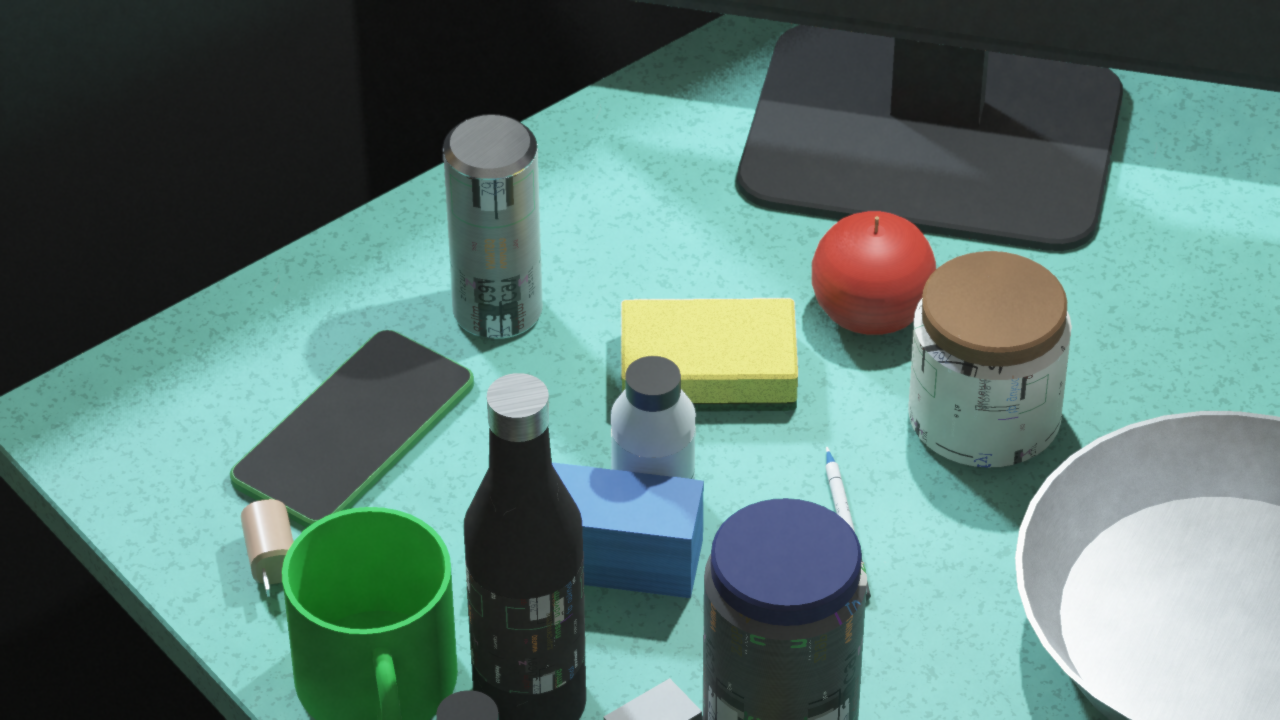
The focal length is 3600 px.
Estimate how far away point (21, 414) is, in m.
2.06
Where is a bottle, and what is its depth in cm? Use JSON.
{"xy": [653, 421], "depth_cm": 194.1}
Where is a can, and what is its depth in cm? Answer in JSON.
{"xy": [493, 226], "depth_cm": 203.2}
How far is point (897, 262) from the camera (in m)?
2.06
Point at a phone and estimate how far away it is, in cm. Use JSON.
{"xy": [353, 427], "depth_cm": 204.0}
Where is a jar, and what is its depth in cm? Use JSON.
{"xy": [783, 615], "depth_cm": 175.6}
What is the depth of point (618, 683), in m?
1.92
